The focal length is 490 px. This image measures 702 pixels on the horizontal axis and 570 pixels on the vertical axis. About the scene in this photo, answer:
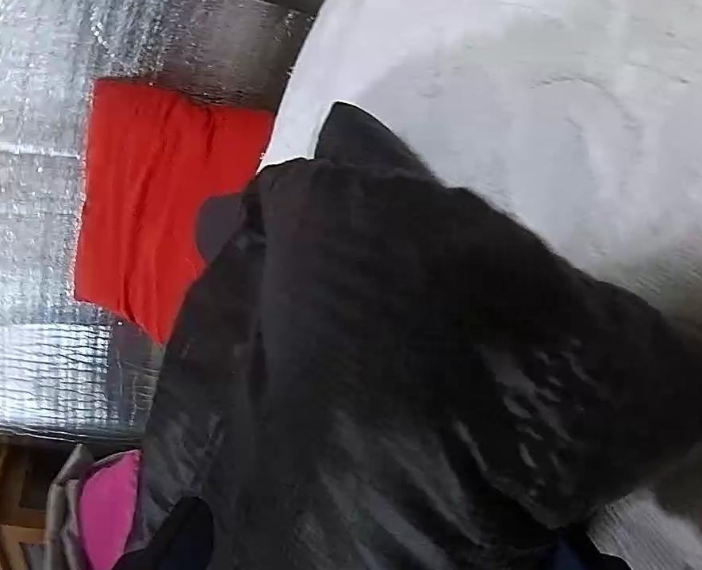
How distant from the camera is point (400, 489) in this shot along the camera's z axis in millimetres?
85

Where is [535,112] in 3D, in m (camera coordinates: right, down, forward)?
(0.058, -0.058, 0.144)

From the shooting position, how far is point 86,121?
28.87 inches

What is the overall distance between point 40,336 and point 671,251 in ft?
3.447

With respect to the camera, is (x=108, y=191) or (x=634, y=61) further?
(x=108, y=191)

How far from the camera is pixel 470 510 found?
0.253ft

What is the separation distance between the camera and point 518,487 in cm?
7.8

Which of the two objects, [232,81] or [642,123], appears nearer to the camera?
[642,123]

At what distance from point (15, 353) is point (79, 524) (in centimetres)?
49.5

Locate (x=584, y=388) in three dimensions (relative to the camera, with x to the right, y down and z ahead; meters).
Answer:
(0.041, 0.017, 0.077)

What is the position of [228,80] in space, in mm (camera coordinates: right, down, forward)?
(-213, -367, 789)

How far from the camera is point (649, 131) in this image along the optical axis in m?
0.102

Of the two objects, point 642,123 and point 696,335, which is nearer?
point 696,335

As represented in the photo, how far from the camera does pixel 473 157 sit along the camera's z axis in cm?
17.0

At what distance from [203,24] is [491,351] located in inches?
32.92

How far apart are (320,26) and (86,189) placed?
53.9 centimetres

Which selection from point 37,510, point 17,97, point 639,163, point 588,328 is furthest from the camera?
point 37,510

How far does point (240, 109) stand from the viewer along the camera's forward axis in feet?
2.154

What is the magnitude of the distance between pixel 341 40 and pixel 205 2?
1.677ft

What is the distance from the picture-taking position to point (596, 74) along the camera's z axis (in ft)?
0.394

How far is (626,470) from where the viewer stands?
0.075m

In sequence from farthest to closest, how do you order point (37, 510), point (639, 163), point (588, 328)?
point (37, 510)
point (639, 163)
point (588, 328)

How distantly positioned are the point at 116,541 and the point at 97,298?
0.487 meters
